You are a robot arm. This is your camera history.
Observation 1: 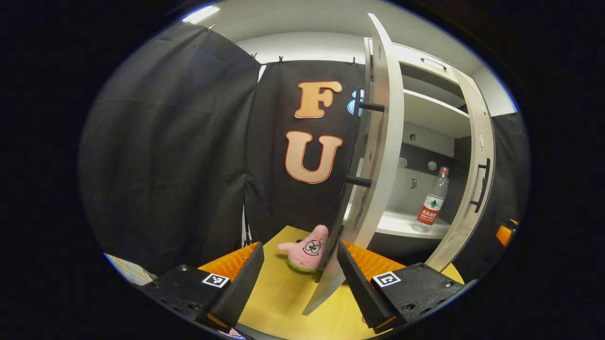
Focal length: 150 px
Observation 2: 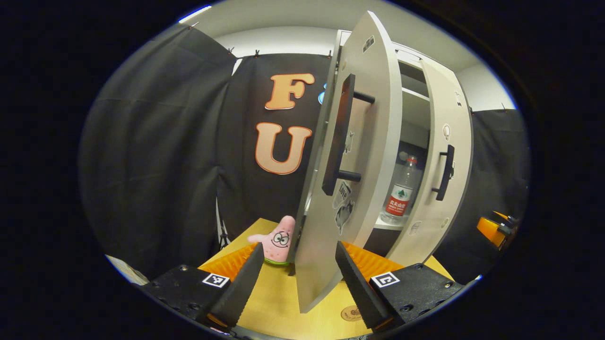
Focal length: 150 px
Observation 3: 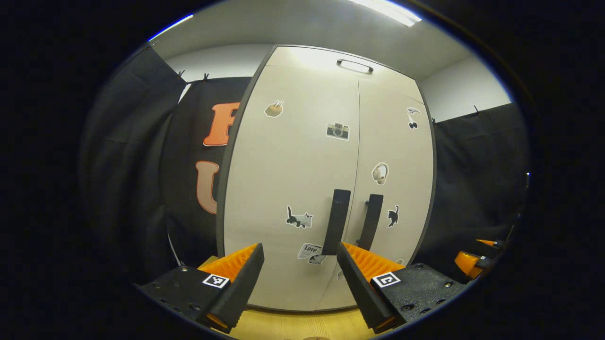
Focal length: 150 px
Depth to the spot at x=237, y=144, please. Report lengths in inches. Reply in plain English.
It's roughly 10.8 in from the lens.
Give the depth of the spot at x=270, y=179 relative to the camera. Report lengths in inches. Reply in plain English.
Approximately 10.8 in.
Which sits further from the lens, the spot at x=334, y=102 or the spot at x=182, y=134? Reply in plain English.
Farther: the spot at x=182, y=134
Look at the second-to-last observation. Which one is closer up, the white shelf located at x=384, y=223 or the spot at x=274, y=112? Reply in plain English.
the white shelf located at x=384, y=223
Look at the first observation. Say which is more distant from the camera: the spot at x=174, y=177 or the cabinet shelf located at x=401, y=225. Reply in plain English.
I think the spot at x=174, y=177.
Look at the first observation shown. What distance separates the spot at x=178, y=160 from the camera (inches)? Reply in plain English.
Roughly 20.6 in.
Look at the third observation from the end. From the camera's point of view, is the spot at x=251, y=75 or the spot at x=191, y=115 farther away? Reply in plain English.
The spot at x=251, y=75, I'd say.
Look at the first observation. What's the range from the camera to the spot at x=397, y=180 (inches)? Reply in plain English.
Maybe 23.6 in.
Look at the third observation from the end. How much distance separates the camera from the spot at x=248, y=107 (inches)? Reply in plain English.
Estimated at 34.9 in.
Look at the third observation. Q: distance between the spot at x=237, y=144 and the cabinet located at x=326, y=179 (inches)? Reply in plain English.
That's roughly 7.6 in.
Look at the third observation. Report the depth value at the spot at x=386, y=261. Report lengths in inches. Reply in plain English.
Estimated at 3.4 in.
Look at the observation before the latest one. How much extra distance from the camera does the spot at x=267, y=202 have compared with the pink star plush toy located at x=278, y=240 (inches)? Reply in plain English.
It's 14.5 in deeper.
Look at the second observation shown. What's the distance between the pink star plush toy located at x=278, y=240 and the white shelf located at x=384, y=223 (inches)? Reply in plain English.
It's about 14.8 in.
